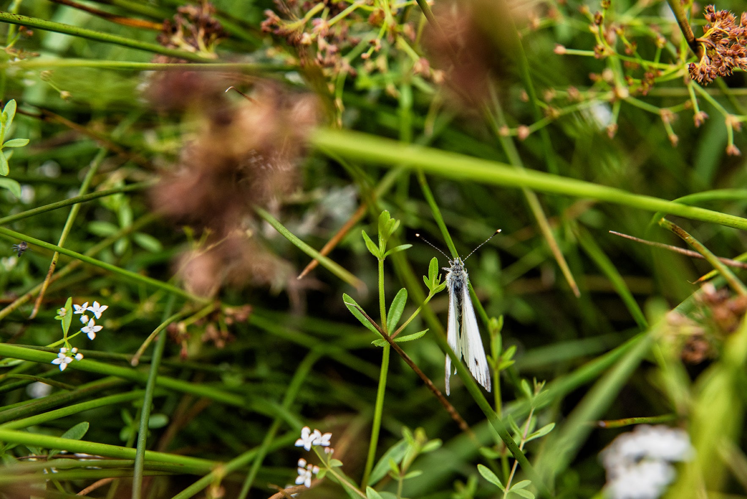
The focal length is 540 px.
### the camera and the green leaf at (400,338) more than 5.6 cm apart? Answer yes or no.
yes

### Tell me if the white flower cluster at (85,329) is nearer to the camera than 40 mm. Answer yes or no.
no

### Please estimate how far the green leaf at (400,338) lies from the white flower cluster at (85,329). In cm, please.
approx. 5.8 cm

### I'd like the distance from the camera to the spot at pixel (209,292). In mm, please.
approx. 135 mm

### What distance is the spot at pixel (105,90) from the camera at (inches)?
approx. 5.6 in

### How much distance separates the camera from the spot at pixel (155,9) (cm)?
approx. 13.7 cm

